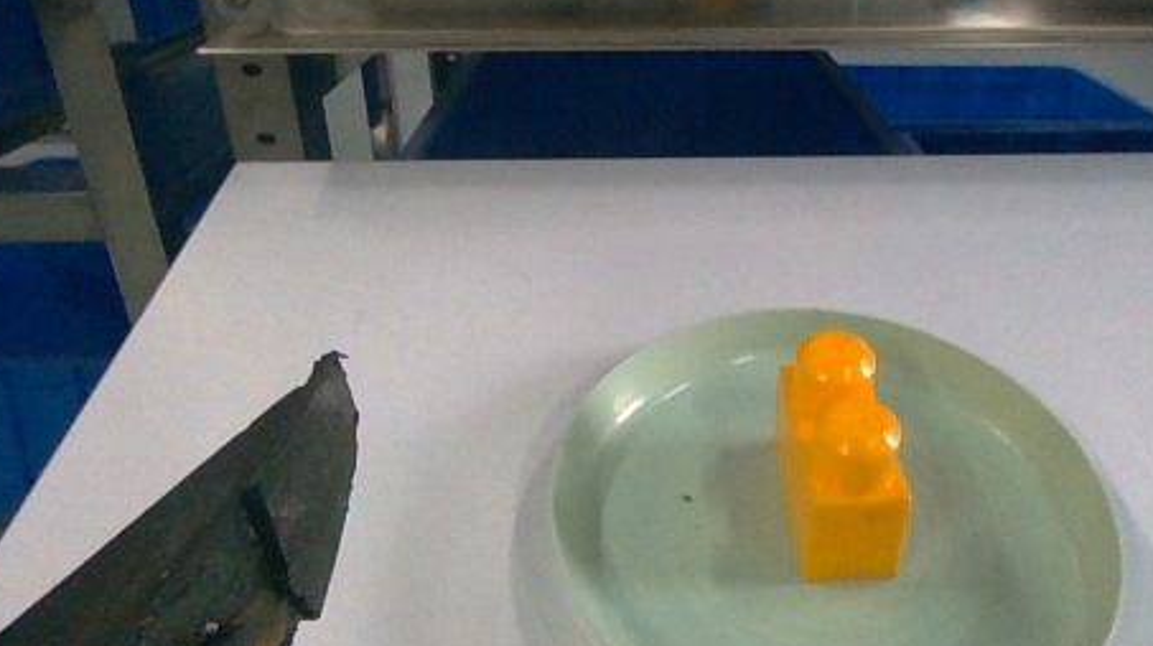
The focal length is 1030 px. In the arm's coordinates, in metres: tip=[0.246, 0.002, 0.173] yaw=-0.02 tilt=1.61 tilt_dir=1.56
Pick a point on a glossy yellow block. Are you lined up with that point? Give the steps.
Glossy yellow block: pixel (848, 499)
Where the gripper would land if it went straight down: below the picture
Error right in the picture ≈ 0.044 m
Error up in the picture ≈ 0.144 m
Picture right, in the arm's axes = (cos(yaw), sin(yaw)) = (cos(-0.02), sin(-0.02)) = (1.000, -0.020)
Picture up, in the arm's axes = (-sin(yaw), cos(yaw)) = (0.020, 1.000)
Move = error right × picture right + error up × picture up = 0.044 × (1.000, -0.020) + 0.144 × (0.020, 1.000) = (0.047, 0.143) m
Target = tip + move = (0.246, 0.002) + (0.047, 0.143) = (0.293, 0.145) m
Distance to move = √(0.047² + 0.143²) = 0.151 m
Lined up (within 0.02 m)? 0.151 ≥ 0.02, so no
